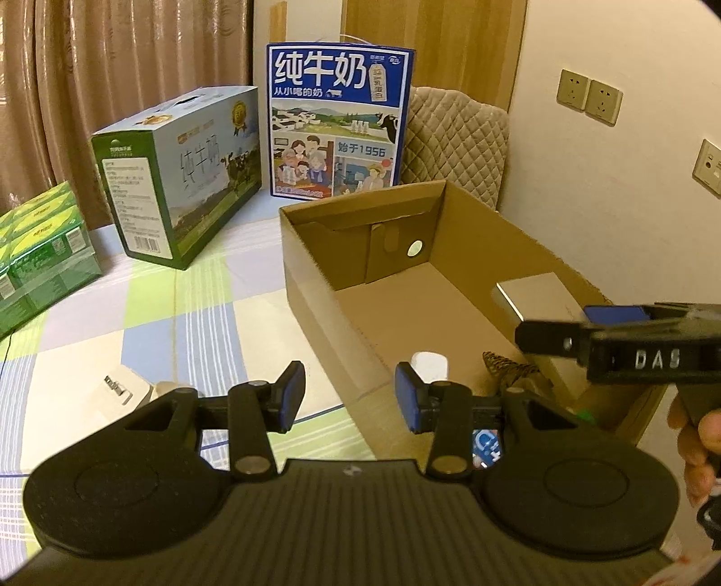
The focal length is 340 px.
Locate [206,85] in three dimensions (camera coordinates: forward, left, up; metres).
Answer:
(1.065, 0.575, 0.796)

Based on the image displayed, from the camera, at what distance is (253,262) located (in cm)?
45.1

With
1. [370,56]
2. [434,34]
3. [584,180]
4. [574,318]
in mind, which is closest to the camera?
[574,318]

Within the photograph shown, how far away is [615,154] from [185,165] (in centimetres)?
82.2

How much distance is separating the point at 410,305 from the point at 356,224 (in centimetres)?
12.1

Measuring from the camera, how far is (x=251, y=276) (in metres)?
0.428

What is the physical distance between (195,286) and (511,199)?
0.830 metres

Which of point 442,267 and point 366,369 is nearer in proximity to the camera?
point 366,369

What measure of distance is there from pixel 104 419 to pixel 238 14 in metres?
1.346

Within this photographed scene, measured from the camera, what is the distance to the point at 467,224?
38.2cm

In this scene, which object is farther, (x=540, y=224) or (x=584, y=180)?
(x=540, y=224)

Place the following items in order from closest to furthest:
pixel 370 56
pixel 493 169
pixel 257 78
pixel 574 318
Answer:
pixel 574 318
pixel 370 56
pixel 493 169
pixel 257 78

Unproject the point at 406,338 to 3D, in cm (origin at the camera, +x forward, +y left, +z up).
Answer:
(36.8, -6.1, -5.6)

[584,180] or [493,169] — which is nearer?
[584,180]

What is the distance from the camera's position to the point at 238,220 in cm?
52.9

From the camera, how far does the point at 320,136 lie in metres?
0.500

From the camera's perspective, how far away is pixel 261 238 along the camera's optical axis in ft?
1.621

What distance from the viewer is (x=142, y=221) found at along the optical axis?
38.1cm

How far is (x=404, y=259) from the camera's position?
0.440 metres

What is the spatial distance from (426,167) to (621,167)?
0.455 m

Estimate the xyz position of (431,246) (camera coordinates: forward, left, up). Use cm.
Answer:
(45.4, -10.9, 5.6)

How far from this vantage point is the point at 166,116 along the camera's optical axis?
1.099 ft

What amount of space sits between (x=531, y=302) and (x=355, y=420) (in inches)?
7.10
